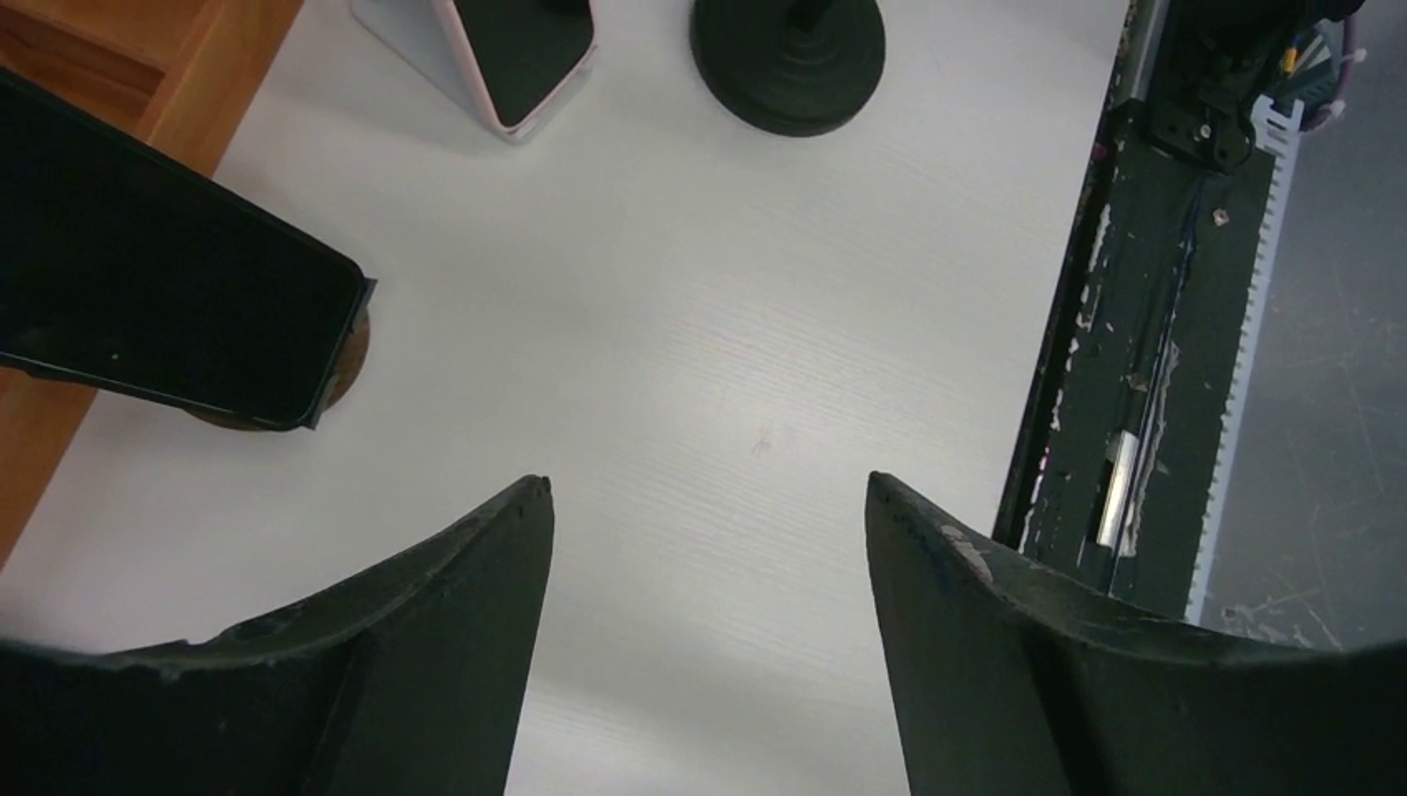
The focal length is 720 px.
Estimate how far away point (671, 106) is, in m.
0.39
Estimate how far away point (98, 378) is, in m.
0.22
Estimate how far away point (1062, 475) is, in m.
0.41
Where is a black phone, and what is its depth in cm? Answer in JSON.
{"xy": [178, 302], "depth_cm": 23.6}
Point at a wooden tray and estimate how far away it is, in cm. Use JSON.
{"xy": [178, 75], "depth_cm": 29.1}
